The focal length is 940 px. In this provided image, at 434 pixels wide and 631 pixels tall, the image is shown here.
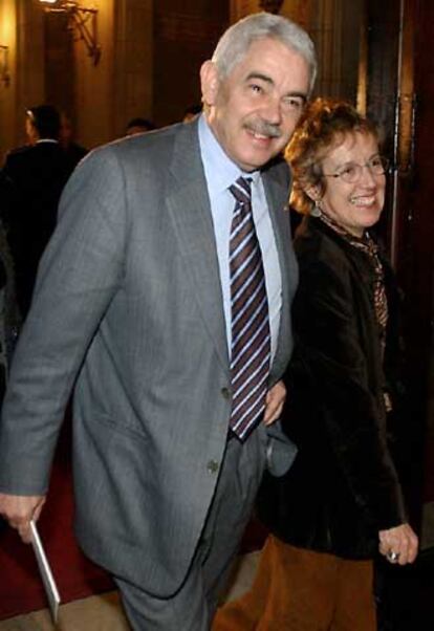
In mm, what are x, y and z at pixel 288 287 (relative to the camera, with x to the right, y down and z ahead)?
(193, -75, 2520)

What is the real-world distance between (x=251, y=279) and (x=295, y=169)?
606mm

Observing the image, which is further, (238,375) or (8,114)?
(8,114)

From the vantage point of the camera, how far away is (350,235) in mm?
2762

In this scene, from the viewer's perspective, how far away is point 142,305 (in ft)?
7.06

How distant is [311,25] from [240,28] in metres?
6.04

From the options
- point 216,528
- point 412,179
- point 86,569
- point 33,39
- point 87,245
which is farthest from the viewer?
point 33,39

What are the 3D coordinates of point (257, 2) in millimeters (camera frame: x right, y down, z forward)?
(373, -2889, 8672)

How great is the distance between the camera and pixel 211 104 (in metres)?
2.29

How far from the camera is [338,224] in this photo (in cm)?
276

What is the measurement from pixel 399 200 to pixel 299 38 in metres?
1.09

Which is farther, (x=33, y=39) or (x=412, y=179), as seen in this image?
(x=33, y=39)

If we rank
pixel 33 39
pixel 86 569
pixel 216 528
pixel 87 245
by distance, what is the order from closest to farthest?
1. pixel 87 245
2. pixel 216 528
3. pixel 86 569
4. pixel 33 39

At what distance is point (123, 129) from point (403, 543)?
884 cm

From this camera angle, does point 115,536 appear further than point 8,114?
No

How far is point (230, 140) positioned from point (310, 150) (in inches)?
22.2

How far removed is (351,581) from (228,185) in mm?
1372

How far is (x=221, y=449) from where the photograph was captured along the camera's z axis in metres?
2.23

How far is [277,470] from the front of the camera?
2738mm

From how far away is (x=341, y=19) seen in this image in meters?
7.87

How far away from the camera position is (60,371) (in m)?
2.15

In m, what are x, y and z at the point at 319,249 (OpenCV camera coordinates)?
(0.29, -0.18, 2.64)

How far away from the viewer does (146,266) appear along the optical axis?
2.12 m
